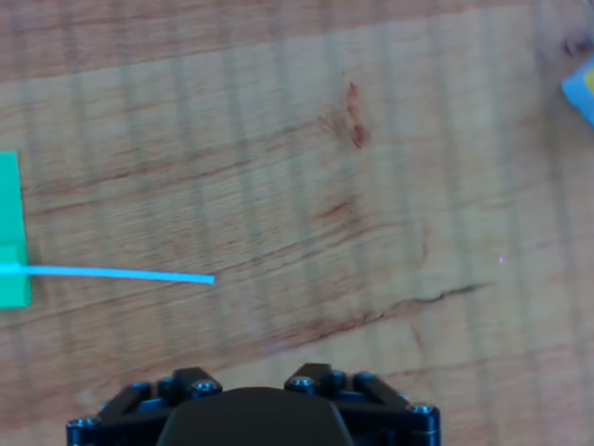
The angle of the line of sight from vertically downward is 4°.
